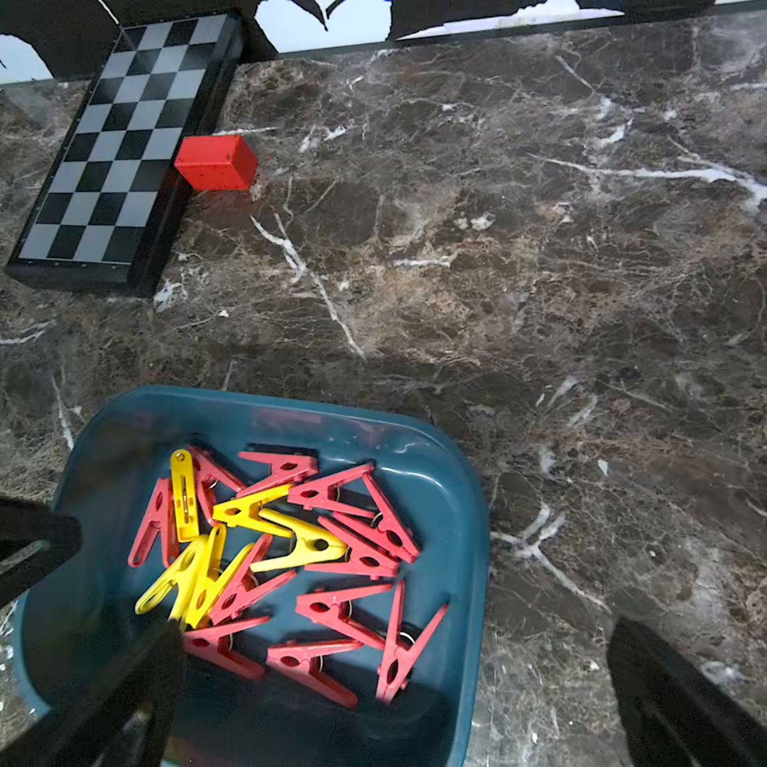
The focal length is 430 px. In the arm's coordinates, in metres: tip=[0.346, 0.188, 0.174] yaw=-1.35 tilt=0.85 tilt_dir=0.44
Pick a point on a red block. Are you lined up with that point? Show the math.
Red block: pixel (216, 163)
Spot straight below the gripper: (461, 599)
Gap right in the picture ≈ -0.182 m
Gap up in the picture ≈ 0.303 m
Picture right, in the arm's axes = (cos(yaw), sin(yaw)) = (cos(-1.35), sin(-1.35)) = (0.219, -0.976)
Picture up, in the arm's axes = (-sin(yaw), cos(yaw)) = (0.976, 0.219)
Move = gap right · picture right + gap up · picture up = -0.182 · (0.219, -0.976) + 0.303 · (0.976, 0.219) = (0.256, 0.244) m
Target = tip + move = (0.346, 0.188) + (0.256, 0.244) = (0.602, 0.432) m
Length of the move = √(0.256² + 0.244²) = 0.354 m
Lined up (within 0.02 m)? 0.354 ≥ 0.02, so no
